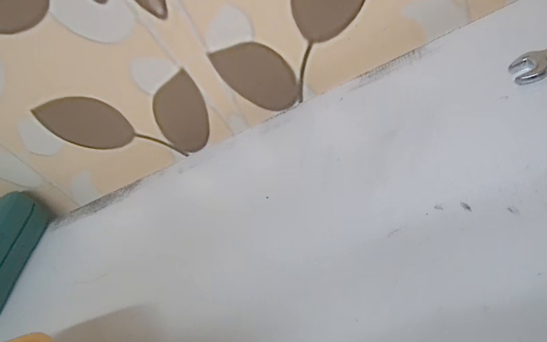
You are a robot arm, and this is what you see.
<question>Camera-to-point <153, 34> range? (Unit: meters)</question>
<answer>0.523 m</answer>
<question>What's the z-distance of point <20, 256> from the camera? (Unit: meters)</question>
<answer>0.611 m</answer>
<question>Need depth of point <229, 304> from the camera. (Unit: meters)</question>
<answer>0.371 m</answer>
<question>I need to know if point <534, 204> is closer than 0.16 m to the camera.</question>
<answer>no</answer>
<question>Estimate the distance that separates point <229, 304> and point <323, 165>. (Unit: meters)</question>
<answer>0.146 m</answer>
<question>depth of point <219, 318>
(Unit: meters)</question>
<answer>0.366 m</answer>
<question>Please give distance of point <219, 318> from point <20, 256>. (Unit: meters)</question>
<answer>0.371 m</answer>
